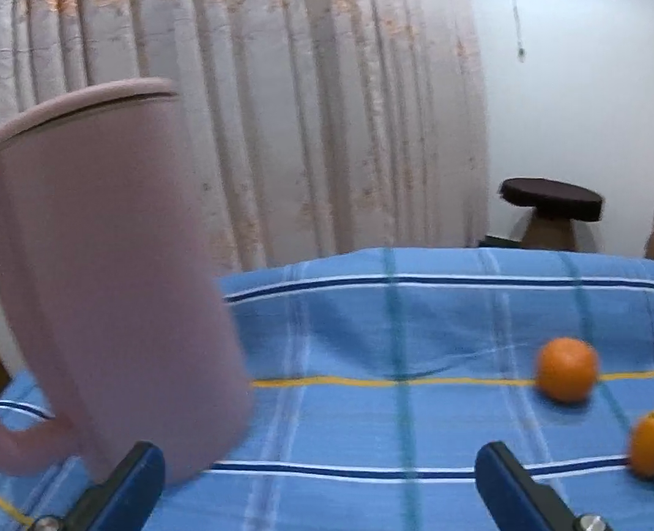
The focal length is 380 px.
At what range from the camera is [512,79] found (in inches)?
78.71

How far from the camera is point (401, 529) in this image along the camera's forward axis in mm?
141

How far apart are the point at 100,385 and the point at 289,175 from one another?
991mm

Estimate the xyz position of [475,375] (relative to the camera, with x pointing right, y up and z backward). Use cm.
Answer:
(10.4, -7.3, -23.8)

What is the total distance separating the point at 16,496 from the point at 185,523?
0.427 ft

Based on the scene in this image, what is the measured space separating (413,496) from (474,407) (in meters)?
0.079

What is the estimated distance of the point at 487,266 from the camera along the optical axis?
0.913 ft

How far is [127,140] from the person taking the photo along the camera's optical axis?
14.1 centimetres

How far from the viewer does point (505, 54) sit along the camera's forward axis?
195.7 centimetres

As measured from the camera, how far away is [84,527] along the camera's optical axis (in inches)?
2.09

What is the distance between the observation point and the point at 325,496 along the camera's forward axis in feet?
0.538

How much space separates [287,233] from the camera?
3.754ft

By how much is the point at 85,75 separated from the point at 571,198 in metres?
1.986

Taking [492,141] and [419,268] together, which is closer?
[419,268]

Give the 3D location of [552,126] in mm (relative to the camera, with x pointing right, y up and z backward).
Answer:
(1405, 957, -1962)

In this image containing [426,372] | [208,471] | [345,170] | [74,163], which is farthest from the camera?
[345,170]

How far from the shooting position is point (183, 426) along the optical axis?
17.8 centimetres

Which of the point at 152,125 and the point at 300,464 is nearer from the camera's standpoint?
the point at 152,125

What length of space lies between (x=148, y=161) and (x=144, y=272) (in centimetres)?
5.2

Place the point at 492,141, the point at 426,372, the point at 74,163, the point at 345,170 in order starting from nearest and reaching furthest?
1. the point at 74,163
2. the point at 426,372
3. the point at 345,170
4. the point at 492,141

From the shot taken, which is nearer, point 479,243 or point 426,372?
point 426,372

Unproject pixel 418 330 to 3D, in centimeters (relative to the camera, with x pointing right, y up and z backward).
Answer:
(6.6, -4.5, -26.1)

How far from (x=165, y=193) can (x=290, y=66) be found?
99.0 centimetres
